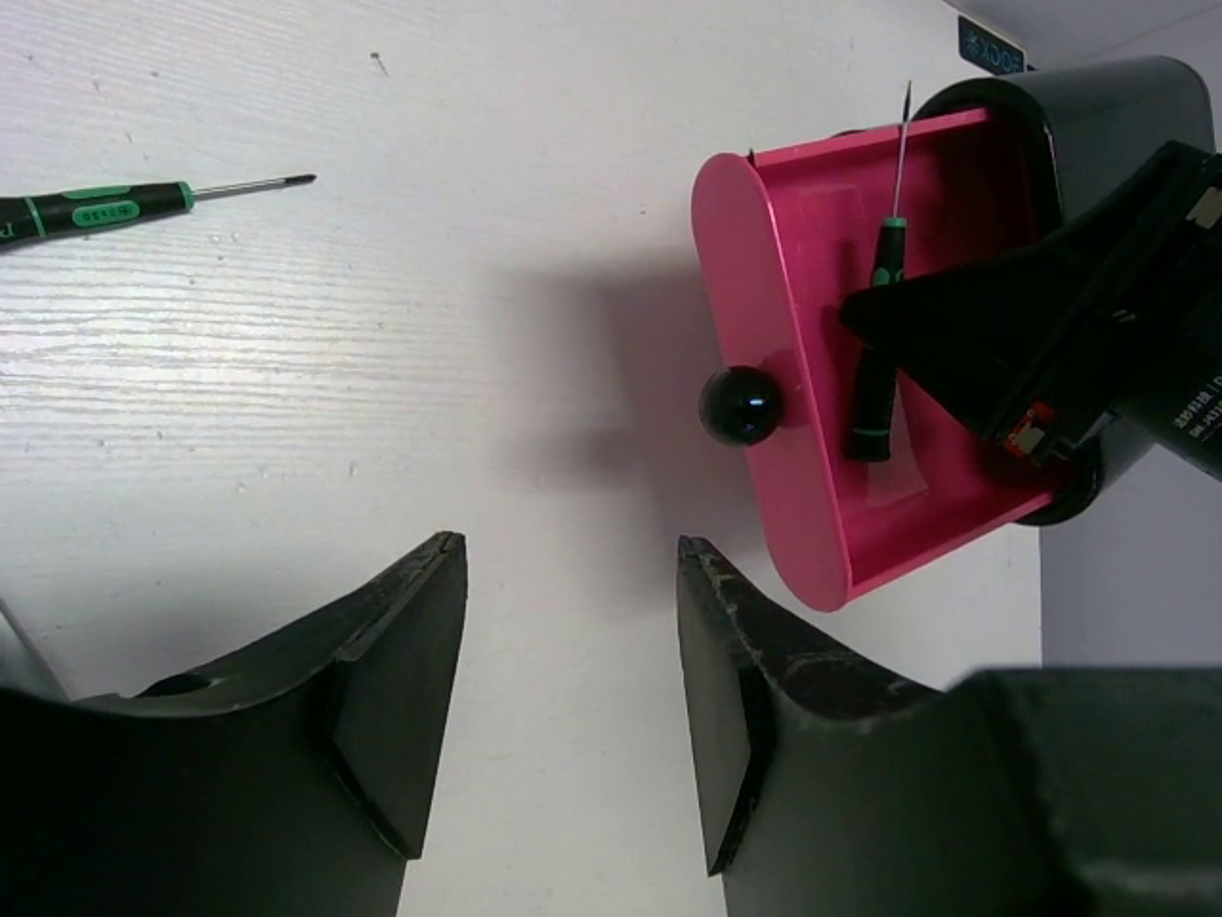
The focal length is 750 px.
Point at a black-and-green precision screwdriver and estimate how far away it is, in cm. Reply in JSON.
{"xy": [35, 218], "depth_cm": 24.6}
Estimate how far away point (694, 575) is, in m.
0.124
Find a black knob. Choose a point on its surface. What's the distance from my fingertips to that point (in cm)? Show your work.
Where the fingertips would meet: at (569, 550), depth ~ 14.9 cm
Black knob: at (739, 400), depth ~ 26.7 cm
Ahead = object depth - fingertip depth = 26.7 - 14.9 = 11.8 cm
Right of the fingertips ~ 5.6 cm
Down from the fingertips ~ -4.0 cm
Distance = sqrt(ahead**2 + right**2 + down**2) = sqrt(11.8**2 + 5.6**2 + (-4.0)**2) = 13.7 cm
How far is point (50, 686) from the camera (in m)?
0.255
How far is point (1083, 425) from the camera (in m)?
0.237
